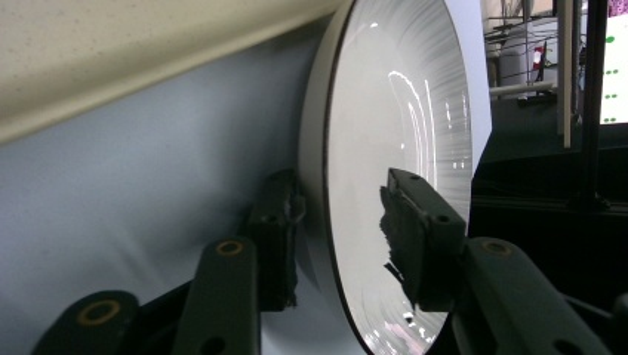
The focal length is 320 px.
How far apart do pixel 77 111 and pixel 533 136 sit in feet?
5.449

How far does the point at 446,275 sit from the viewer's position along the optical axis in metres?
0.073

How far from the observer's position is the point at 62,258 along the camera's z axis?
0.071m

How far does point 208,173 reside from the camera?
9.9 cm

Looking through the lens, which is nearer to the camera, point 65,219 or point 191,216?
point 65,219

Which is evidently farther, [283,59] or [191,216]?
[283,59]

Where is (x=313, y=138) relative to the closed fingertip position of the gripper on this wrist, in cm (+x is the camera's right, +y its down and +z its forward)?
(-0.9, -1.7, -2.2)

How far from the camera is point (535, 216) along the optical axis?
109.4cm

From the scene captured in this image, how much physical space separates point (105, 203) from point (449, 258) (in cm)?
8.2

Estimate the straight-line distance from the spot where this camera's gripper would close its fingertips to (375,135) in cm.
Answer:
7.4

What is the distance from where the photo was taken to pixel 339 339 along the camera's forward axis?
161mm

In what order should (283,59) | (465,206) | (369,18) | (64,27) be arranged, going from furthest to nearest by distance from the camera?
(465,206) > (369,18) > (283,59) > (64,27)

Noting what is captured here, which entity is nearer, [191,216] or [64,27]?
[64,27]

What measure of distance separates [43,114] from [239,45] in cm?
5.0

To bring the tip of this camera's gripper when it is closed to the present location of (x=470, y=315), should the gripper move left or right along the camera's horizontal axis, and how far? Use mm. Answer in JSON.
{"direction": "right", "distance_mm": 23}

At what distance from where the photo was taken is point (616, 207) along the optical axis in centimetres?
101.5

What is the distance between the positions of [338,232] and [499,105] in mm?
1757

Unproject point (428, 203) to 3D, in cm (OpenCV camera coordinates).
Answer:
(2.9, 0.7, 8.0)

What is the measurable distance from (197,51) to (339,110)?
7.3cm

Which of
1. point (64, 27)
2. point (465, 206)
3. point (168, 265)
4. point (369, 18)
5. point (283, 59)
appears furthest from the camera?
point (465, 206)

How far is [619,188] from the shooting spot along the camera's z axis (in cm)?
106.4

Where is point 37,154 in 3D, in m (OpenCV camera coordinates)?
(-0.058, -0.005, 0.067)

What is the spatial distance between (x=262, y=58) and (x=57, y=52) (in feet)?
0.204

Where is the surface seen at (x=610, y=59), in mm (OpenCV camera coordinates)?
(1189, -469, 1281)

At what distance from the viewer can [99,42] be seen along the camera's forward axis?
0.073m

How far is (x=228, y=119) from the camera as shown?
0.342ft

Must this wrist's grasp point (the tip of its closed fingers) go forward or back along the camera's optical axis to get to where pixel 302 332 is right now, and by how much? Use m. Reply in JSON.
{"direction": "forward", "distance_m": 0.027}
